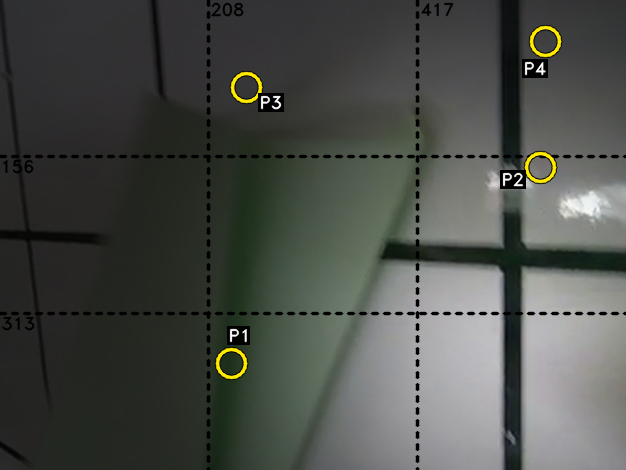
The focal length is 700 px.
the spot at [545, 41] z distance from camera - 4.3 in
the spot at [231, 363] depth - 6.9 in
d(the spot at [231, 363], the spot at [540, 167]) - 3.7 in
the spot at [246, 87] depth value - 6.3 in
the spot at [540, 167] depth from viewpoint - 4.4 in
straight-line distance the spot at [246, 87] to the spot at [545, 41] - 2.8 in
